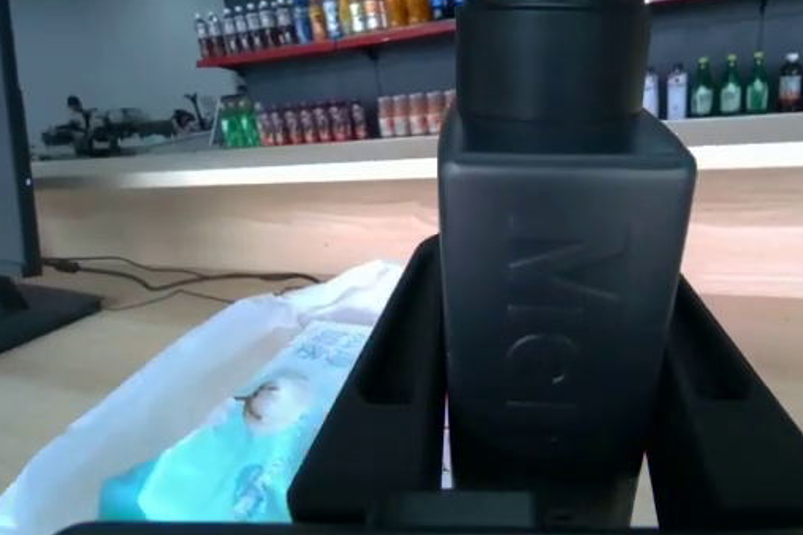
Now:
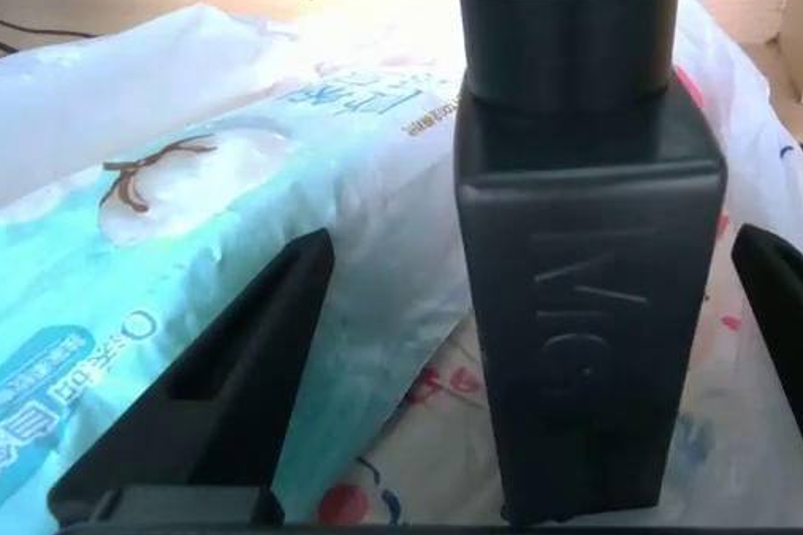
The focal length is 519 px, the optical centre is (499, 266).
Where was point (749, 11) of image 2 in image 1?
hidden
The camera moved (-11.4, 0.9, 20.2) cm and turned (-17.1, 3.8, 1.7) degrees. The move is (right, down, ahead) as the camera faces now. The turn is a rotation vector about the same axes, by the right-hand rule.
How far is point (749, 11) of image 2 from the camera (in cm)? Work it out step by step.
Match in image 1: hidden, so can't triangulate
Depth ≈ 34.0 cm
